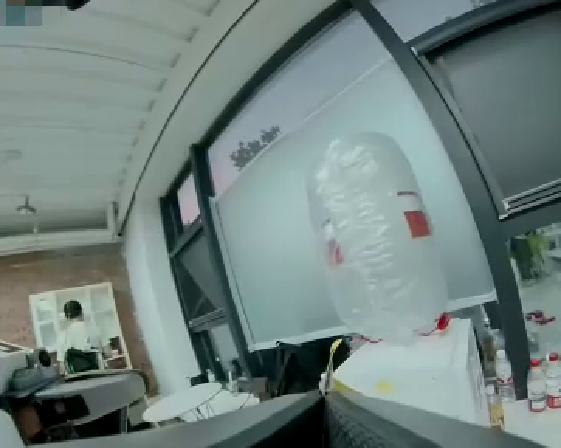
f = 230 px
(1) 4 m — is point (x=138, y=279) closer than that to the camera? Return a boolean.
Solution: True
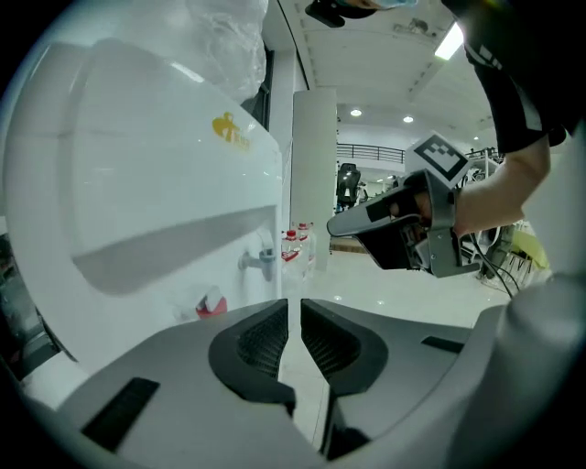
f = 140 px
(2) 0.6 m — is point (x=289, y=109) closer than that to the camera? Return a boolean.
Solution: False
